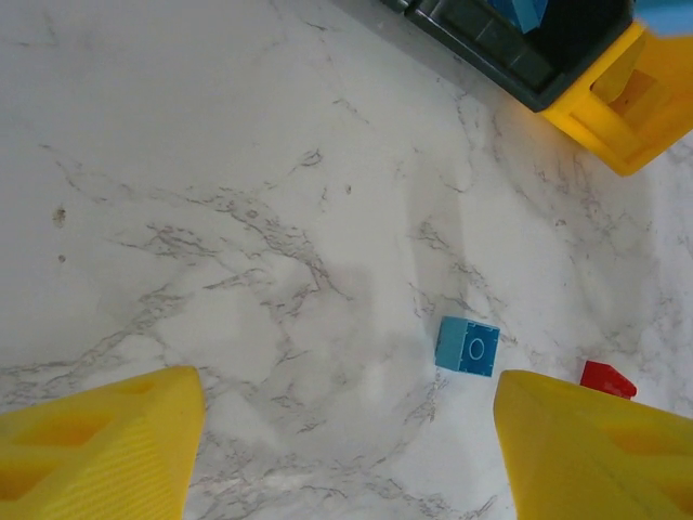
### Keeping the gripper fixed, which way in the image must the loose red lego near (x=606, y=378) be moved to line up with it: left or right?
Left

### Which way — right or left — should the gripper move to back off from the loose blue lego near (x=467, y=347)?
Left

